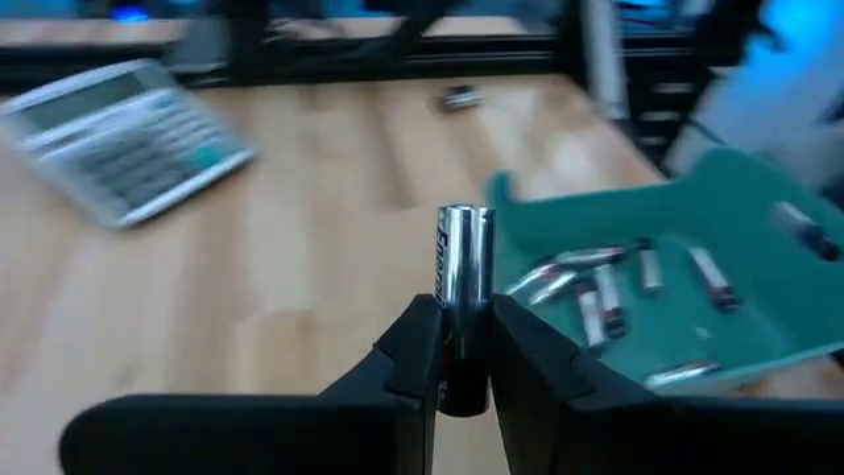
Measured point to point, the calculator near (119, 137) and the silver battery near (464, 219) are 14 inches apart.
Between the calculator and the silver battery near (464, 219), the one lying at greater depth is the calculator.
